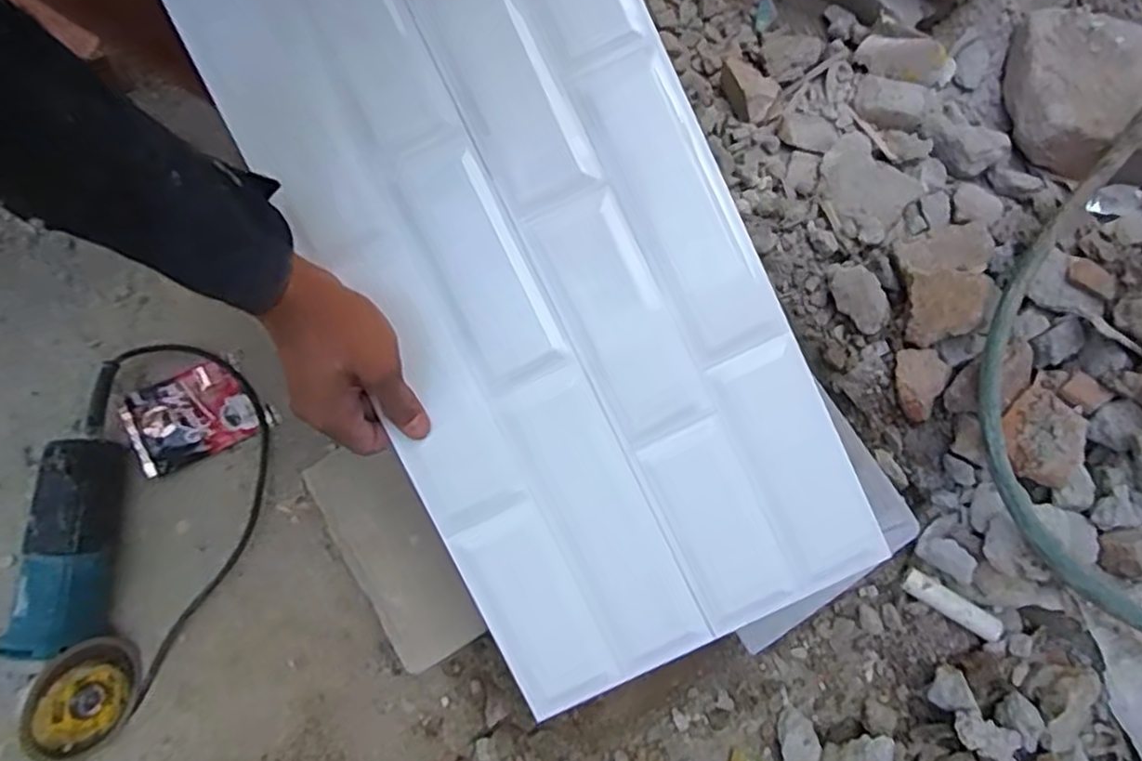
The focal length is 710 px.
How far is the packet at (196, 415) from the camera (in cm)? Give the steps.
Opposite edges: (128, 444), (245, 386)
Physical size ~ 13.1 cm
Size in pixels = sqrt((245 - 128)**2 + (444 - 386)**2) = 131 px
Distance = focal length * physical size / size in pixels = 710 * 13.1 / 131 = 71.0 cm
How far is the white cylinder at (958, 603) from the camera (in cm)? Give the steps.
Opposite edges: (905, 576), (1004, 637)
Physical size ~ 10.7 cm
Size in pixels = sqrt((1004 - 905)**2 + (637 - 576)**2) = 116 px
Distance = focal length * physical size / size in pixels = 710 * 10.7 / 116 = 65.5 cm
